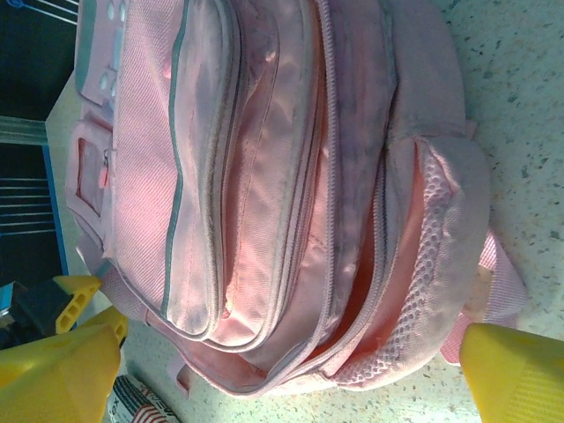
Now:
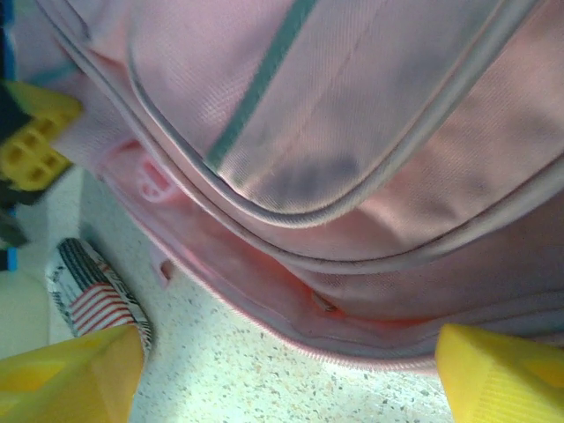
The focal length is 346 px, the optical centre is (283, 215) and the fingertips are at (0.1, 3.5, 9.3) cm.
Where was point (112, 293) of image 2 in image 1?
[153, 411]
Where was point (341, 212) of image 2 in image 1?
[211, 331]
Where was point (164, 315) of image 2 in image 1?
[192, 418]
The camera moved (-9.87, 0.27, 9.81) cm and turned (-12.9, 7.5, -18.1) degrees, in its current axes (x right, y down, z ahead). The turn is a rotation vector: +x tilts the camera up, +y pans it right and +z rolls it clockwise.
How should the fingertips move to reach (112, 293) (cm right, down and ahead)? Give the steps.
Match in image 1: (153, 411)
Lens distortion: small
Without the rotation = (153, 411) rotated by (12.9, -7.5, 18.1) degrees = (69, 275)
Parallax in x = 69 − 112 = -43 px
Pixels from centre = 69 − 283 = -214 px
Depth = (focal length × move right − pixels from centre × move ahead) / parallax = (346 × (-9.87) − (-214) × 9.81) / (-43) = (-3415.02 − (-2099.34)) / (-43) = -1315.68 / (-43) = 30.6 cm
Right of the camera ≈ -15.3 cm
Down from the camera ≈ 7.1 cm
Offset = (right, down, depth) − fingertips = (-15.3, 7.1, 30.6) − (0.1, 3.5, 9.3) = (-15.4, 3.6, 21.3) cm
Would closing now pinch that exact spot? no
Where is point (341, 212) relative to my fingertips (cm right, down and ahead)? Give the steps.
Match in image 1: (211, 331)
Lens distortion: small
Without the rotation = (211, 331) rotated by (12.9, -7.5, 18.1) degrees = (146, 219)
Parallax in x = 146 − 341 = -195 px
Pixels from centre = 146 − 283 = -137 px
Depth = (focal length × move right − pixels from centre × move ahead) / parallax = (346 × (-9.87) − (-137) × 9.81) / (-195) = (-3415.02 − (-1343.97)) / (-195) = -2071.05 / (-195) = 10.6 cm
Right of the camera = (x − centre x) × depth / focal length = (341 − 283) × 10.6 / 346 = 1.8 cm
Down from the camera = (y − centre y) × depth / focal length = (212 − 215) × 10.6 / 346 = -0.1 cm
Offset = (right, down, depth) − fingertips = (1.8, -0.1, 10.6) − (0.1, 3.5, 9.3) = (1.7, -3.6, 1.3) cm
Would closing now pinch that exact spot? no
